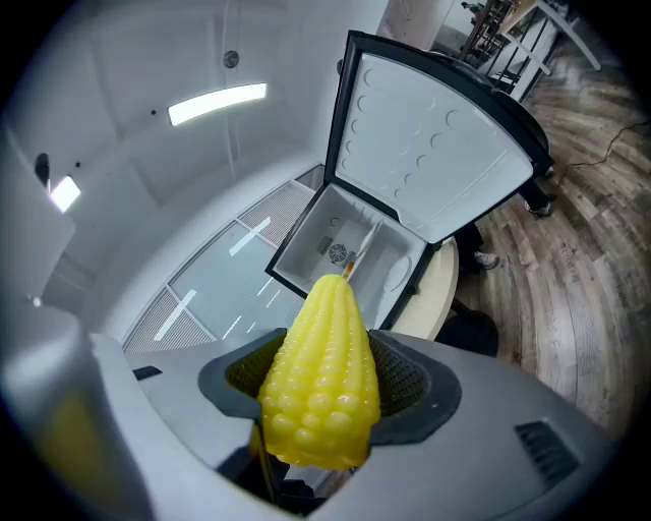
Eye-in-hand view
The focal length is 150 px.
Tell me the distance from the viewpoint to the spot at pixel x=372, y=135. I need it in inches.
About 11.8 in
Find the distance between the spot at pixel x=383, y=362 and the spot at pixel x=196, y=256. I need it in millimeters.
About 2022 mm
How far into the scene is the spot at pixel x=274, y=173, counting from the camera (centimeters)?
About 236.5 cm
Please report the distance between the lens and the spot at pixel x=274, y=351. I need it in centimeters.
About 7.6 cm
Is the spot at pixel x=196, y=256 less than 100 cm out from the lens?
No
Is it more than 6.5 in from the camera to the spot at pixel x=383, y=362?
No
